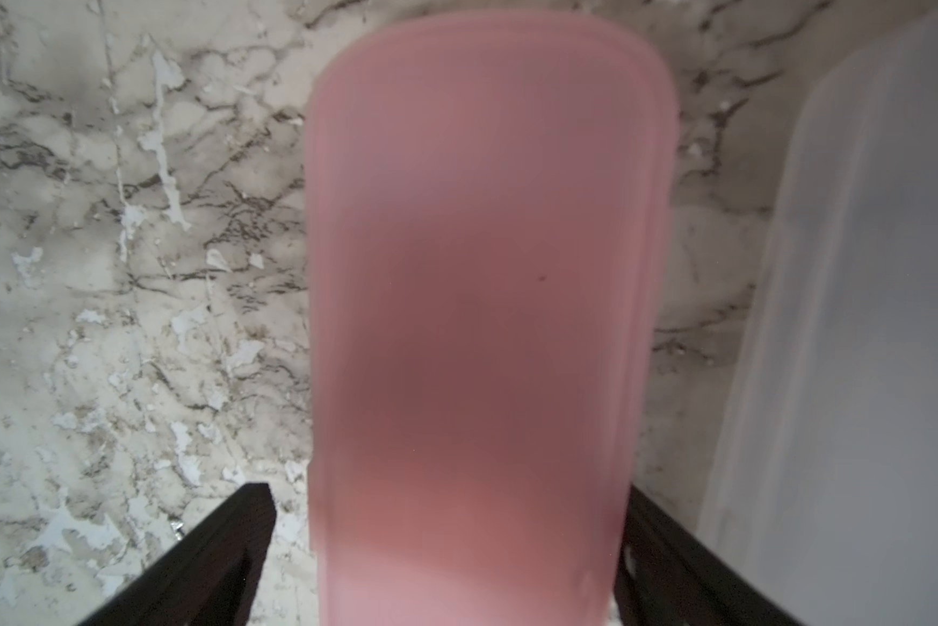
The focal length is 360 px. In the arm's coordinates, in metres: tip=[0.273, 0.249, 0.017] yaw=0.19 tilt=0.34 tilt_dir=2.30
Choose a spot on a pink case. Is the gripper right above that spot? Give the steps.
Pink case: at (495, 409)
Spot straight below the gripper: (432, 484)
Offset right in the picture ≈ 0.017 m
Offset up in the picture ≈ 0.023 m
Picture right, in the arm's axes = (cos(yaw), sin(yaw)) = (cos(0.19), sin(0.19)) = (0.982, 0.189)
Picture up, in the arm's axes = (-sin(yaw), cos(yaw)) = (-0.189, 0.982)
Move = offset right × picture right + offset up × picture up = 0.017 × (0.982, 0.189) + 0.023 × (-0.189, 0.982) = (0.012, 0.026) m
Goal = tip + move = (0.273, 0.249) + (0.012, 0.026) = (0.285, 0.275) m
Length of the move = √(0.012² + 0.026²) = 0.029 m
Lined up (within 0.02 m)? 0.029 ≥ 0.02, so no
